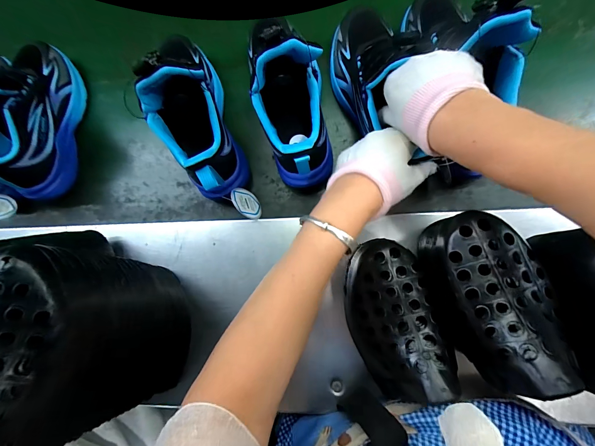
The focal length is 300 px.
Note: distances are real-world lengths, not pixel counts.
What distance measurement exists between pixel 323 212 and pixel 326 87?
0.872ft

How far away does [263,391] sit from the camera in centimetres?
22.8

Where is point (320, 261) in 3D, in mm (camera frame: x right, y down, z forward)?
(19, 32, 250)

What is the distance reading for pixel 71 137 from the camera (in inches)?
17.78

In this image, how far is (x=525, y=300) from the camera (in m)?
0.238

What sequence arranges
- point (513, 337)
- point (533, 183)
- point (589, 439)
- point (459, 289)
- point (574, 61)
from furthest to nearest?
point (574, 61)
point (589, 439)
point (459, 289)
point (513, 337)
point (533, 183)

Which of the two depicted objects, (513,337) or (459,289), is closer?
(513,337)

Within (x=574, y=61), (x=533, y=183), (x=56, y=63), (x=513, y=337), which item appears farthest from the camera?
(x=56, y=63)

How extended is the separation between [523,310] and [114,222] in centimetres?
49.5

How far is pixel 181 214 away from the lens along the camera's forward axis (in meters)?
0.441

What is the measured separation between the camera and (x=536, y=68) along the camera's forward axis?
0.410 meters

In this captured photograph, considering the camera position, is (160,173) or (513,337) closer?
(513,337)

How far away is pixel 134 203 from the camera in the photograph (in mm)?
449

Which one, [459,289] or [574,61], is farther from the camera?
[574,61]

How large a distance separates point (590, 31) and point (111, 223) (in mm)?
711

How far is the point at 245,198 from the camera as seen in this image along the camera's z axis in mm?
404

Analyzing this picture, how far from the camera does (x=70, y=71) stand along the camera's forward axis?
1.516 ft

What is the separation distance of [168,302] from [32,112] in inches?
12.36

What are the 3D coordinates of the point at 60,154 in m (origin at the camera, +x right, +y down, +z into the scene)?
(-0.341, -0.098, 0.435)

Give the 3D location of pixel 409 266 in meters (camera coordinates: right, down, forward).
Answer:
(0.106, 0.041, 0.287)

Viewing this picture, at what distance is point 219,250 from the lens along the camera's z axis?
15.95 inches

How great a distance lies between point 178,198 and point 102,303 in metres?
0.208

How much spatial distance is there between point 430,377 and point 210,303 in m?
0.274
